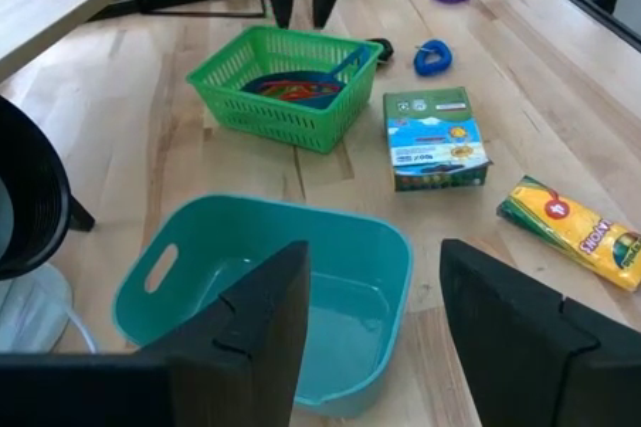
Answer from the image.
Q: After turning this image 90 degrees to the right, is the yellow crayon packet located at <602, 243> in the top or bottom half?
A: bottom
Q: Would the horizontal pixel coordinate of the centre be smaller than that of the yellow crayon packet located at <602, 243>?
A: yes
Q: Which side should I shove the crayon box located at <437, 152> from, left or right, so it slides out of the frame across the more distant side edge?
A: right
